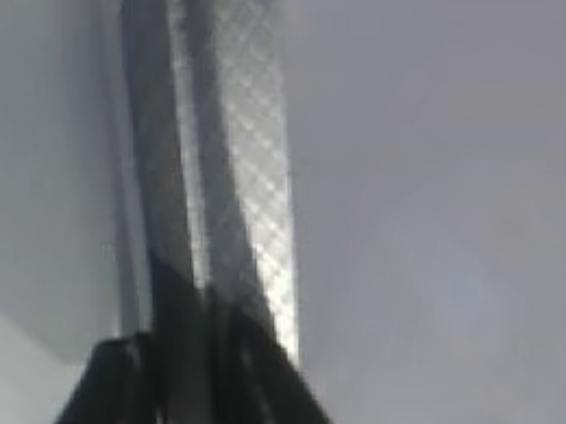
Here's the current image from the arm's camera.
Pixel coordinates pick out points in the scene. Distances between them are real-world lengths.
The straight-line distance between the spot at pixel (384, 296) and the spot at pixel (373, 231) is 1.3 centimetres.
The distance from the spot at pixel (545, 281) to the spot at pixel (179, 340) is 7.1 centimetres.
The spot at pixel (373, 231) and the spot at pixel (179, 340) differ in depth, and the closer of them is the spot at pixel (179, 340).
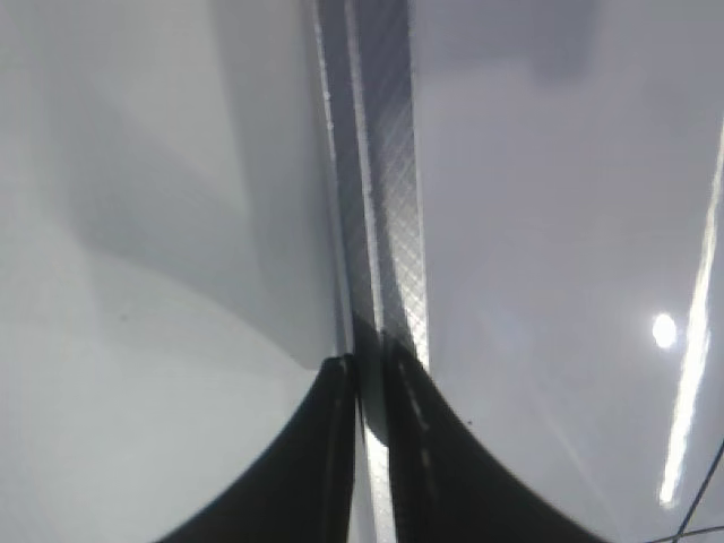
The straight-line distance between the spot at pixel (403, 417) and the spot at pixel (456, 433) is 1.0 centimetres.
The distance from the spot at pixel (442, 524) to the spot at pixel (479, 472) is 1.4 centimetres.
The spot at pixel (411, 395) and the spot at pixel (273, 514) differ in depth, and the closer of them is the spot at pixel (273, 514).
